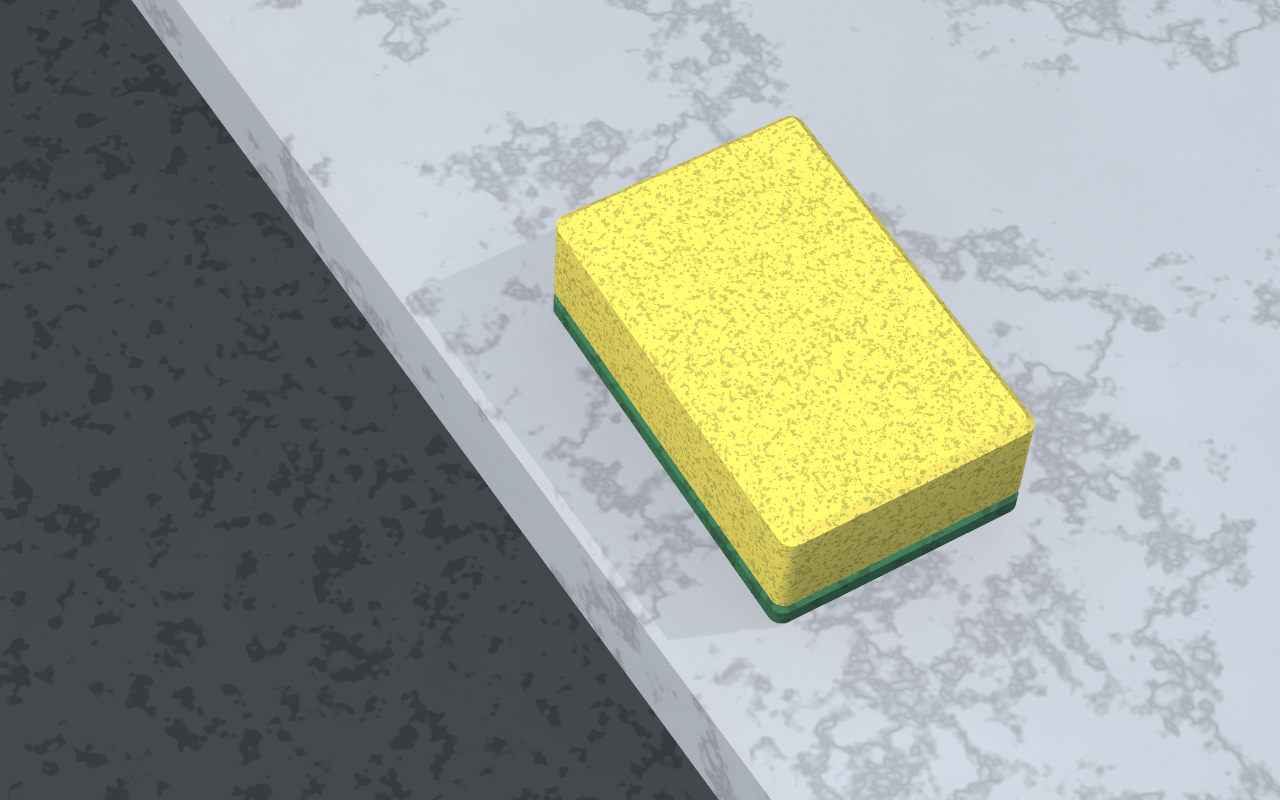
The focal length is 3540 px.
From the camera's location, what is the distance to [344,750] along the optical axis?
1618mm

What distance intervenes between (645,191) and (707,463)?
0.064 m

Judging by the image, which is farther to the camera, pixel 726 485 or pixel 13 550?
pixel 13 550

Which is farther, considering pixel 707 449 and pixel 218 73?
pixel 218 73

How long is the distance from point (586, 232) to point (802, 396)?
60 millimetres

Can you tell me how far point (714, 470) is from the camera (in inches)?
28.33

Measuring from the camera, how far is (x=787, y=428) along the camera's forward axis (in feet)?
2.348

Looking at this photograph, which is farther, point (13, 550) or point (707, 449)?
point (13, 550)

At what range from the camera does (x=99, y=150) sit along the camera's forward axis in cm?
180.8

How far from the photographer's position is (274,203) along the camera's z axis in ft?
5.885

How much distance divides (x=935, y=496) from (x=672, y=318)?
0.215ft

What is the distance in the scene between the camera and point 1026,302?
777mm

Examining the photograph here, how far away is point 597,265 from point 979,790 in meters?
0.134

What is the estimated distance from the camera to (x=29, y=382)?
1.726m

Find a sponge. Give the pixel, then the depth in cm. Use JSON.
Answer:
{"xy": [789, 367], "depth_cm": 72.4}

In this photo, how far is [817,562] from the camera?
0.713m

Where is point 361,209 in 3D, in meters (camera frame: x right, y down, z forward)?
(-0.062, -0.042, 0.784)

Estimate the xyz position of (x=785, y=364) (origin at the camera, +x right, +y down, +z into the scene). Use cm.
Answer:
(3.0, -0.7, 72.5)
